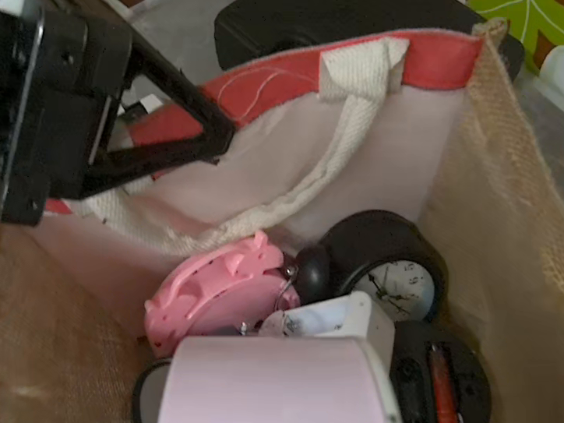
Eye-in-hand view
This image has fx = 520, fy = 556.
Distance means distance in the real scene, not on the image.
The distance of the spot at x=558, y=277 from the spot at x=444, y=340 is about 12.7 centimeters.
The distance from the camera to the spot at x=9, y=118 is 16.9 centimeters.
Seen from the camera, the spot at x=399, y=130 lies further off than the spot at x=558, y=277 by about 7.2 centimeters.
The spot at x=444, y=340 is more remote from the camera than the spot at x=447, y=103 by 6.6 centimeters.
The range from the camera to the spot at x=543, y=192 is 20.9 centimeters.
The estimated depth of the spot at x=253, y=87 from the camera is 24.4 centimeters.
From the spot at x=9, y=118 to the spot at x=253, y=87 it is 10.9 centimeters.
